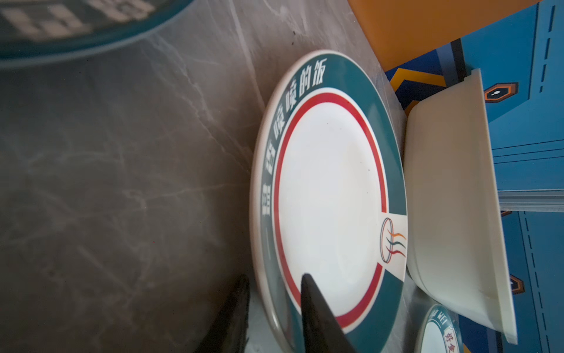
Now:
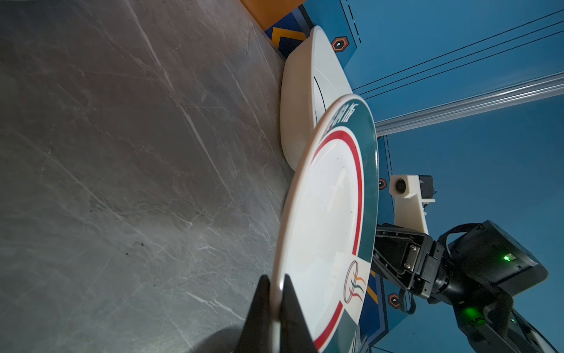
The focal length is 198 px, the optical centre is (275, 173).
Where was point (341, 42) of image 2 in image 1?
[503, 90]
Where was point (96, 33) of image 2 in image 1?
[190, 111]
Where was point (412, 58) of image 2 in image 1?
out of view
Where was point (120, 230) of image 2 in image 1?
out of view
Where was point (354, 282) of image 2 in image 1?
moved
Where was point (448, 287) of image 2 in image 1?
moved
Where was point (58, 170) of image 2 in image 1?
out of view
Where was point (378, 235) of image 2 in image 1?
moved
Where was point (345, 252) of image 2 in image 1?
moved
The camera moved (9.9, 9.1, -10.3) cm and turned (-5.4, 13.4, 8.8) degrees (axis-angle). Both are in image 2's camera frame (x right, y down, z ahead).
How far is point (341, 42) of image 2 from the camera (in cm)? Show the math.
In image 1: (503, 90)
Lens distortion: small, but non-square pixels can throw off triangulation
Estimated depth ≈ 48.2 cm
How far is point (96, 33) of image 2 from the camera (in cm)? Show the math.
In image 1: (190, 111)
Lens distortion: small, but non-square pixels can throw off triangulation
Estimated depth ≈ 17.6 cm
